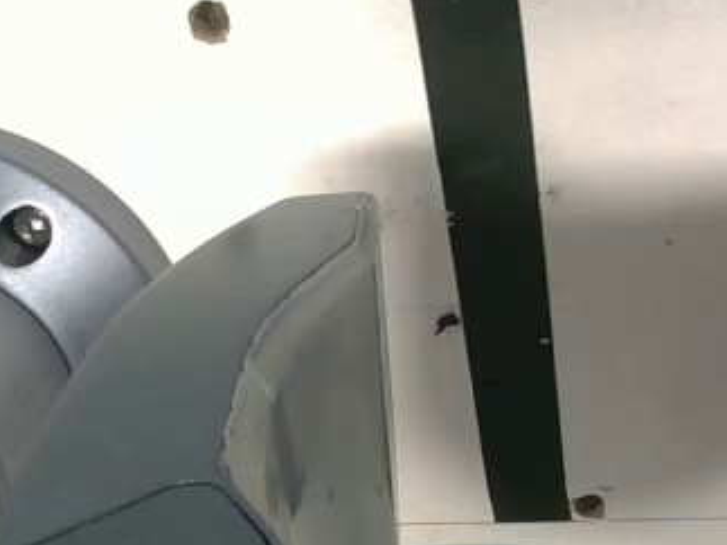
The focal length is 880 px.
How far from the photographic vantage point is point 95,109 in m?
0.188

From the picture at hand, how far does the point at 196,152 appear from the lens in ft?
0.624

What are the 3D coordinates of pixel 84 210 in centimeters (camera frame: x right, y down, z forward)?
(-6.1, -1.3, 19.1)

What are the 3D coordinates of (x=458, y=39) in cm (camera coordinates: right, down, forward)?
(1.8, -4.5, 17.0)

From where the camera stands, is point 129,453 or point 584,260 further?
point 584,260

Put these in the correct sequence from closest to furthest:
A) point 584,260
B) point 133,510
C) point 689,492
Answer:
point 133,510 → point 584,260 → point 689,492

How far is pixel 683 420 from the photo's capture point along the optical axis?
8.16 inches

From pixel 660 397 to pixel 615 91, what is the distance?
0.249 feet

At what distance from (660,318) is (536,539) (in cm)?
7.6

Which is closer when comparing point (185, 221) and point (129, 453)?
point (129, 453)

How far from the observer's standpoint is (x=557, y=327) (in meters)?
0.200

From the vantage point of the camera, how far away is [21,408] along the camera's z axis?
0.178 m

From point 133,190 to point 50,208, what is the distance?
18 mm

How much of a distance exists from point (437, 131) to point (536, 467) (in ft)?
0.304

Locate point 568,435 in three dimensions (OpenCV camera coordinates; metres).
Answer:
(0.050, 0.040, 0.215)

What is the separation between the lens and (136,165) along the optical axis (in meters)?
0.194

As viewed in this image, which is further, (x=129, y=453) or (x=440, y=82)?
(x=440, y=82)

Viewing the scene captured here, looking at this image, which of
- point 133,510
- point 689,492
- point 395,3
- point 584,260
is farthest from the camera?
point 689,492

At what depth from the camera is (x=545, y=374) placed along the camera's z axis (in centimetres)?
20.7

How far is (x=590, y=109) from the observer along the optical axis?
17.3 cm

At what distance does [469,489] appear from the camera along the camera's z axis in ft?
0.748

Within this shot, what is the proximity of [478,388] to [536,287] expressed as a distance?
0.032 metres

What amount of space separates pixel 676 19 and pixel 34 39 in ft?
0.419
